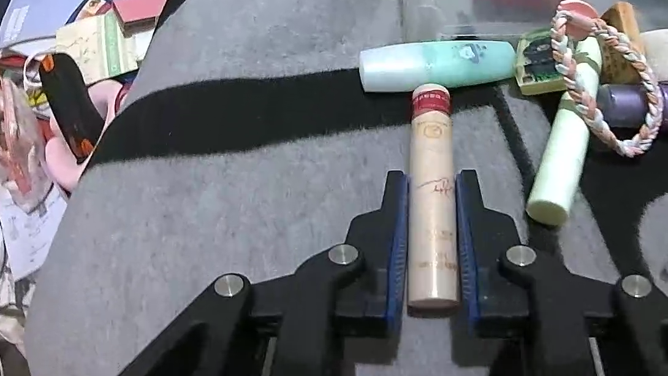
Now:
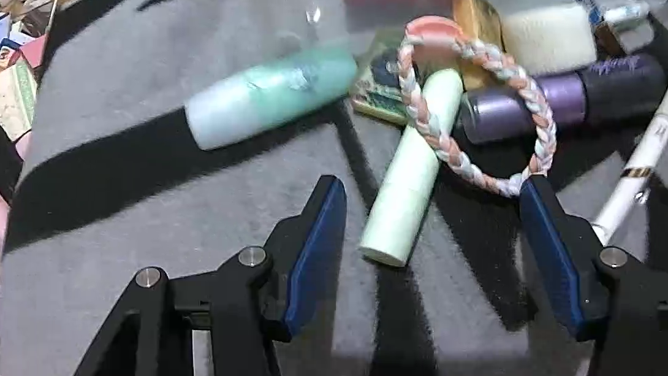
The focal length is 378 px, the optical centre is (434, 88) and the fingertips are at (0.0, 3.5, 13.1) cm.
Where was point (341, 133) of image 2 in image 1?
[499, 114]
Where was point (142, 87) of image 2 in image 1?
[295, 43]
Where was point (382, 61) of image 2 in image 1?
[533, 47]
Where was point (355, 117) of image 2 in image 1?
[509, 100]
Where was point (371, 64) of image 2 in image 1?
[524, 51]
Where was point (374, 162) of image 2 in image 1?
[528, 139]
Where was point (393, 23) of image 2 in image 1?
[521, 21]
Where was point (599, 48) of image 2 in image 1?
out of view
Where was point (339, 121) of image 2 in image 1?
[496, 103]
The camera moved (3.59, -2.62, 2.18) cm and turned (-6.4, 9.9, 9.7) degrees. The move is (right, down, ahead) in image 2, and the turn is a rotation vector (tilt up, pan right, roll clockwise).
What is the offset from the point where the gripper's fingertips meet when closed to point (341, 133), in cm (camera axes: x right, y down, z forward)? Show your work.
Match in image 1: (499, 114)
Lens distortion: small
With the camera's turn undone = (499, 114) rotated by (6.4, -9.9, -9.7) degrees = (433, 66)
Parallax in x = 433 − 341 = 92 px
Pixels from centre = 433 − 434 = -1 px
Depth = (focal length × move right − pixels from centre × move ahead) ÷ parallax = (378 × 3.59 − (-1) × 2.18) ÷ 92 = (1357.02 − (-2.18)) ÷ 92 = 1359.2 ÷ 92 = 14.8 cm
Right of the camera = (x − centre x) × depth ÷ focal length = (341 − 434) × 14.8 ÷ 378 = -3.6 cm
Down from the camera = (y − centre y) × depth ÷ focal length = (133 − 88) × 14.8 ÷ 378 = 1.8 cm
From the fingertips = (right, down, depth) − fingertips = (-3.6, 1.8, 14.8) − (0.0, 3.5, 13.1) = (-3.6, -1.7, 1.7) cm
Between the fingers? no
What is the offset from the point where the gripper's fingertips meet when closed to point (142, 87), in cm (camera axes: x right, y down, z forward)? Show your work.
Match in image 1: (295, 43)
Lens distortion: too large to triangulate
Depth ≈ 13.7 cm
Right of the camera ≈ -13.6 cm
Down from the camera ≈ 0.0 cm
From the fingertips = (right, down, depth) − fingertips = (-13.6, 0.0, 13.7) − (0.0, 3.5, 13.1) = (-13.6, -3.5, 0.6) cm
Between the fingers? no
